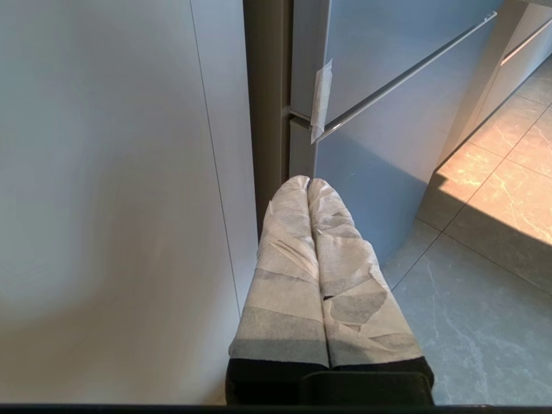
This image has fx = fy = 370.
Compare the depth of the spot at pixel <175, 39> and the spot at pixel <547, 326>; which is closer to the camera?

the spot at pixel <175, 39>

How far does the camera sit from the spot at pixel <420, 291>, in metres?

1.26 meters

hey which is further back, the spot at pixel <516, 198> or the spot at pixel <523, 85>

the spot at pixel <523, 85>

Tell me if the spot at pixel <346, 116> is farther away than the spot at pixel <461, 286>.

no

